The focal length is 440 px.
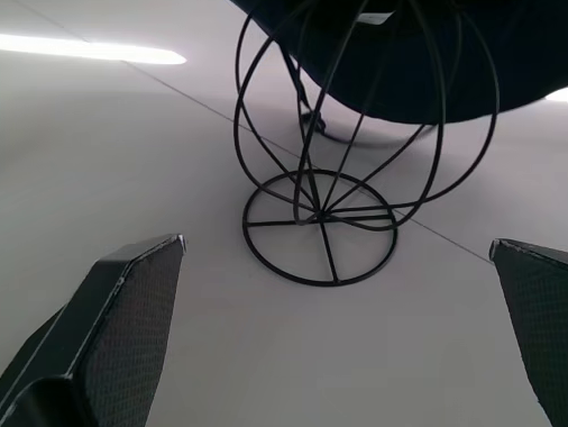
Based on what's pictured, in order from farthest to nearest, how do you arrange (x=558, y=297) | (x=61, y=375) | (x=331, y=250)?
(x=331, y=250) > (x=558, y=297) > (x=61, y=375)

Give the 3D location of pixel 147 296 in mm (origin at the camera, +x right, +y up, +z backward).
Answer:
(-25, -15, -79)

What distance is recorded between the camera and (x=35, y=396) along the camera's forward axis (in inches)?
2.15

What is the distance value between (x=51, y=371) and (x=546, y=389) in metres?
0.08

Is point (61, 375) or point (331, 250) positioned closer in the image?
point (61, 375)

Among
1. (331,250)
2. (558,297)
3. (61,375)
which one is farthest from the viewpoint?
(331,250)

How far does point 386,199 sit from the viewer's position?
37.6 cm

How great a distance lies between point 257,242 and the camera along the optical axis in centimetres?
33.7

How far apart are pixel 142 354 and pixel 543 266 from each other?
7.6cm

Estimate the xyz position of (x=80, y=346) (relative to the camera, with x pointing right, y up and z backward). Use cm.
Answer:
(-2.8, -1.8, -5.9)

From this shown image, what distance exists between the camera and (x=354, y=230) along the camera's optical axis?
352mm

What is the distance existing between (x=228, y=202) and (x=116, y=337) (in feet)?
0.98

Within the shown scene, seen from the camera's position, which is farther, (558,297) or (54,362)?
(558,297)

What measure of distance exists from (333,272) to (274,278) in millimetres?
43

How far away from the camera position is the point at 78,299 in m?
0.07

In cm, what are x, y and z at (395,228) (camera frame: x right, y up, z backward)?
(8.9, -1.2, -35.5)

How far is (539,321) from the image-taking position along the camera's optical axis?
0.09m

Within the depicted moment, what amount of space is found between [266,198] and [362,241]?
8.6 cm

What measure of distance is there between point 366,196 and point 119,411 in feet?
1.07

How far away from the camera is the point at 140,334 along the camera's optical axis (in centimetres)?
7.7

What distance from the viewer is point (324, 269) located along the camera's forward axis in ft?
1.06

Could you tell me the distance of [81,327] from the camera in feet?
0.20
